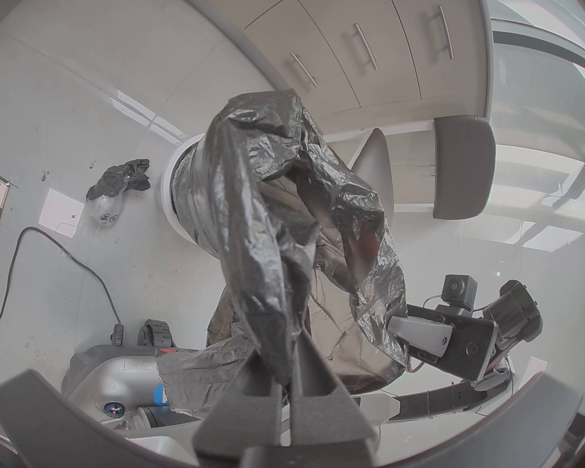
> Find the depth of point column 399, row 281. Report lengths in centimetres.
11.1
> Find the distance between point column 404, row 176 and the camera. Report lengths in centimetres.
88.3
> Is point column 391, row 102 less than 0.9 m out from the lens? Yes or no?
Yes.
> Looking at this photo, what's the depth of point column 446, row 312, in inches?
5.3
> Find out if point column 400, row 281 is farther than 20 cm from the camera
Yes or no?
No.
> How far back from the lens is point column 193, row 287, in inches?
22.4
